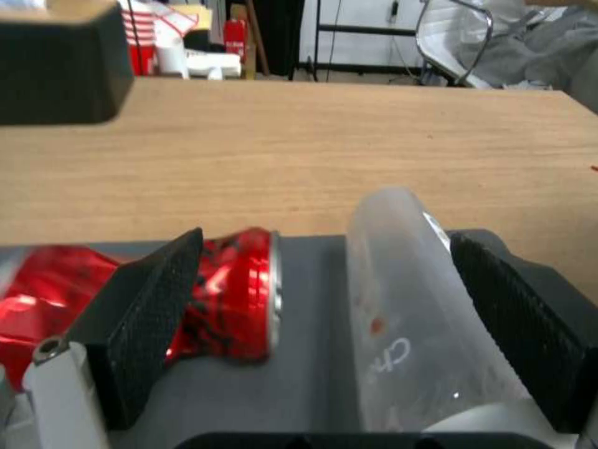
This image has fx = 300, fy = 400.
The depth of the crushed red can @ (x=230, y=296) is 6 inches.
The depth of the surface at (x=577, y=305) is 3 inches.
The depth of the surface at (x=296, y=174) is 12 inches.
